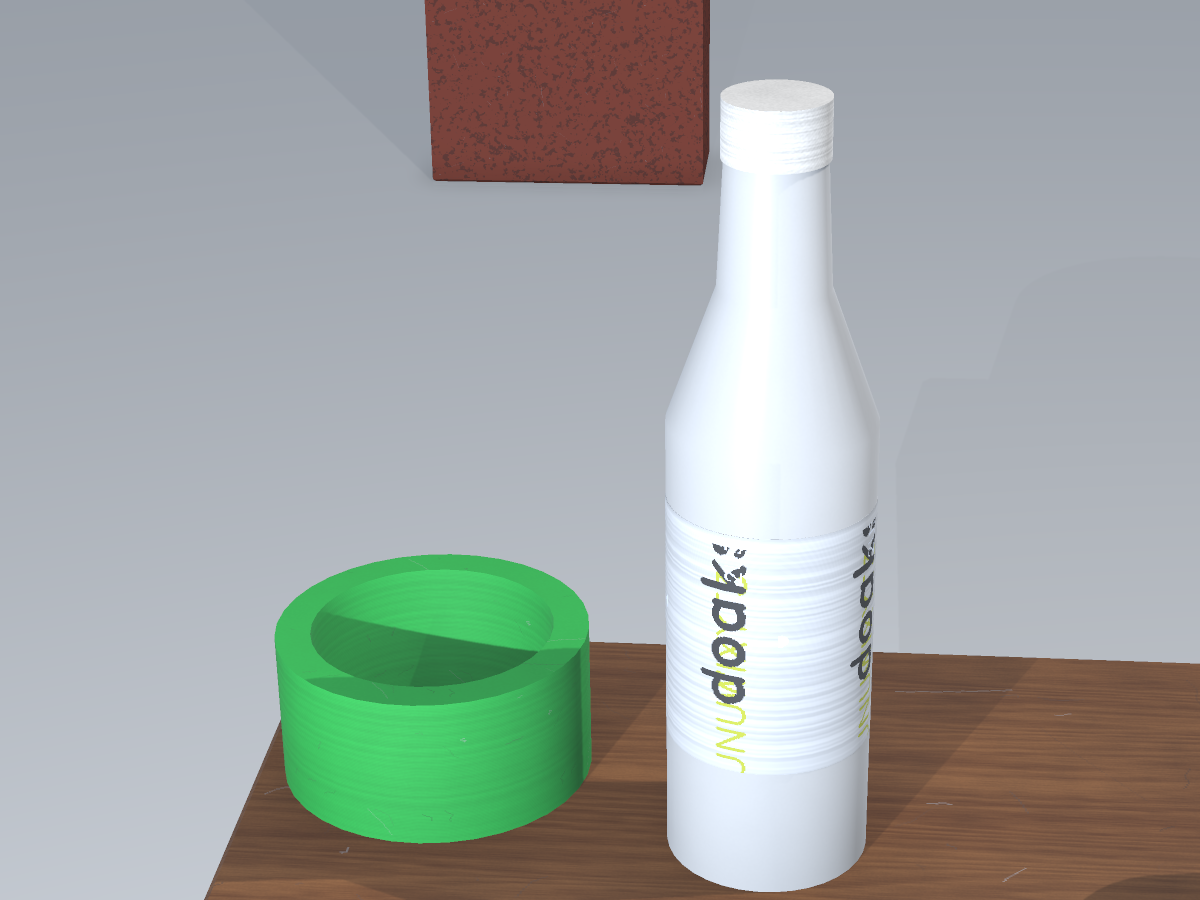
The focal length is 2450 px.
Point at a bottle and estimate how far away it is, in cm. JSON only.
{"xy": [771, 525], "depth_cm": 66.5}
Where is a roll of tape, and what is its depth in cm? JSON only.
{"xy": [435, 734], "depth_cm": 72.5}
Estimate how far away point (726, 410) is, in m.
0.660
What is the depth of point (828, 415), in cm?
65.9
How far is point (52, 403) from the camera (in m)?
2.800
